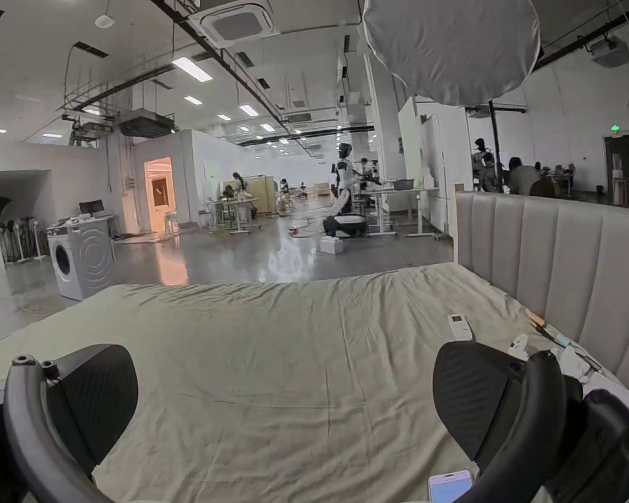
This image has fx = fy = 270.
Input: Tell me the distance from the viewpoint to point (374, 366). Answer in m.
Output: 0.62 metres
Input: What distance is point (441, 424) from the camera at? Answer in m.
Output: 0.41 metres
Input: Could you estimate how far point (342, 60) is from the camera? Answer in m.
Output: 6.17 metres
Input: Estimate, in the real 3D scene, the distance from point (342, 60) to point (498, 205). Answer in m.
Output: 7.47 metres
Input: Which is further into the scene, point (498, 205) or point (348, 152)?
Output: point (348, 152)
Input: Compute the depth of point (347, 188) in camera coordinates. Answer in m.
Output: 4.25 metres
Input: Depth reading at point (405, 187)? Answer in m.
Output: 3.79 metres
